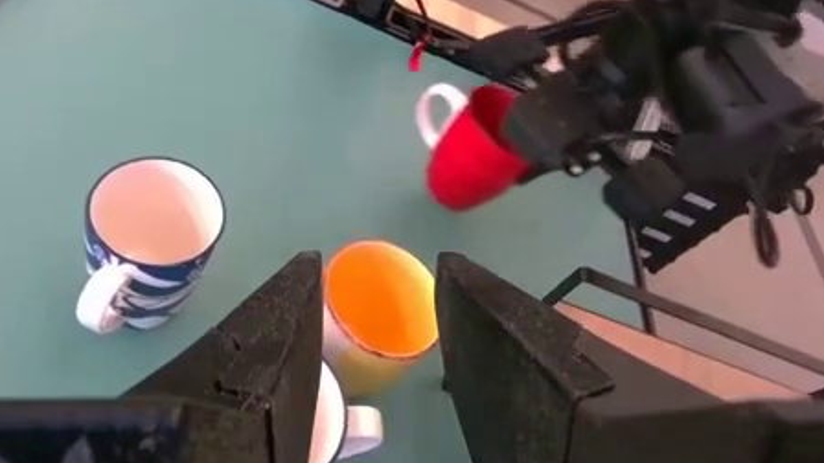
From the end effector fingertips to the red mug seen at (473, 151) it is 416 millimetres.
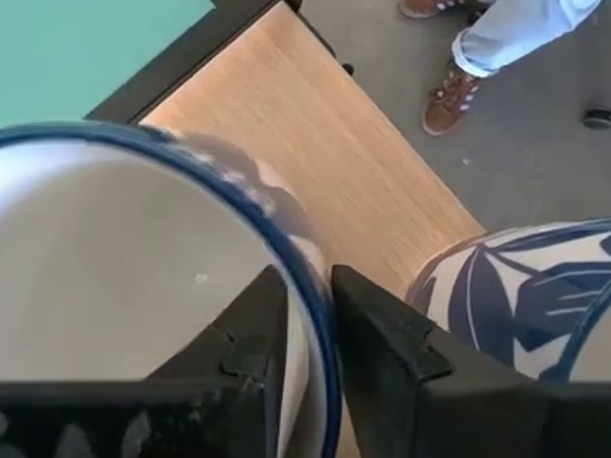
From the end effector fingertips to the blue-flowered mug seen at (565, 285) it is 52 millimetres.
